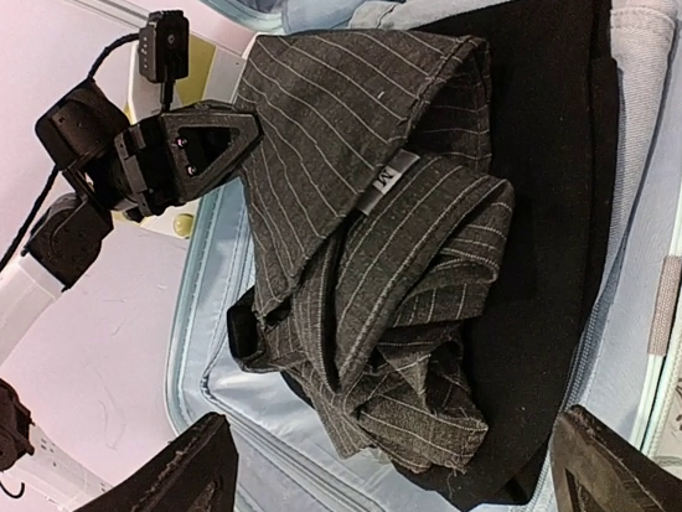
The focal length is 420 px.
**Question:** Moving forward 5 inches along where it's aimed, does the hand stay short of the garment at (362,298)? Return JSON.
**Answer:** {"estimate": false}

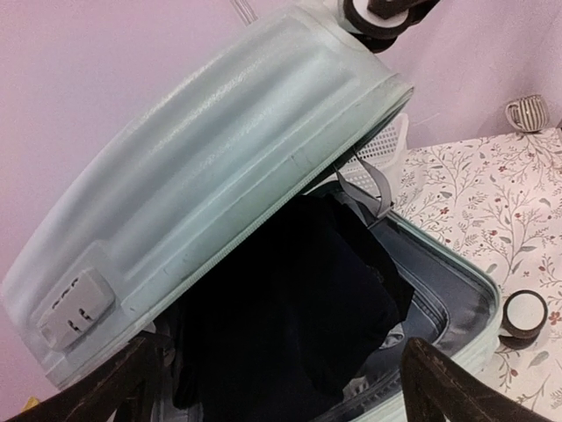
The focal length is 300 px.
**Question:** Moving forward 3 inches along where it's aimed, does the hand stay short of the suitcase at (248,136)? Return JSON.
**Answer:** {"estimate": true}

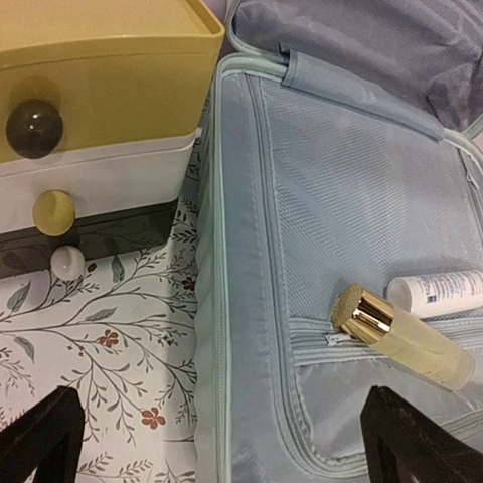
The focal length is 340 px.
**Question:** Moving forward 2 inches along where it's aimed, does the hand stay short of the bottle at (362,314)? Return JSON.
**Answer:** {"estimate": true}

